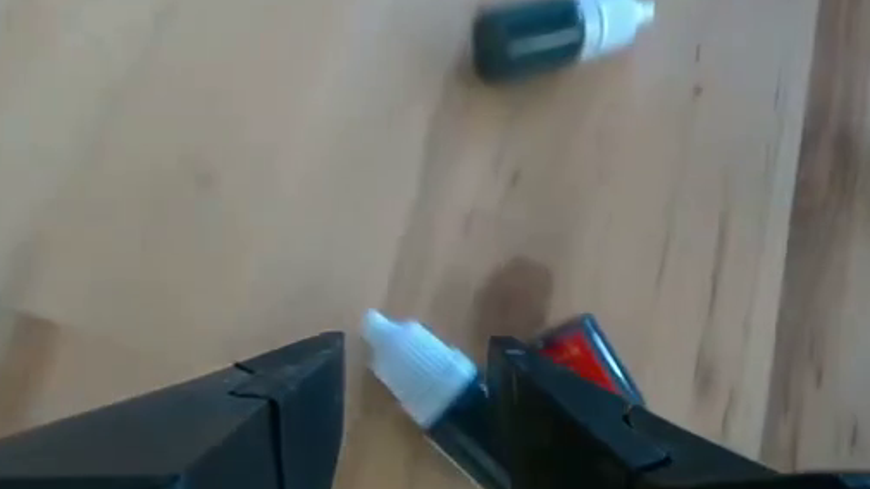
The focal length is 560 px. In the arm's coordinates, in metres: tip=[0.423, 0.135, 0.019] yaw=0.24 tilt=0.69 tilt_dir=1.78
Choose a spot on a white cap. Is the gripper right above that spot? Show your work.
White cap: at (422, 377)
Going straight down, the gripper lands at: (422, 357)
Offset right in the image ≈ 0.000 m
Offset up in the image ≈ -0.004 m
Image right, in the arm's axes = (cos(yaw), sin(yaw)) = (cos(0.24), sin(0.24)) = (0.971, 0.238)
Image up, in the arm's axes = (-sin(yaw), cos(yaw)) = (-0.238, 0.971)
Move = offset right × image right + offset up × image up = 0.000 × (0.971, 0.238) + (-0.004) × (-0.238, 0.971) = (0.001, -0.004) m
Goal = tip + move = (0.423, 0.135) + (0.001, -0.004) = (0.424, 0.131) m
Distance to move = √(0.001² + (-0.004)²) = 0.004 m
Lined up (within 0.02 m)? 0.004 < 0.02, so yes
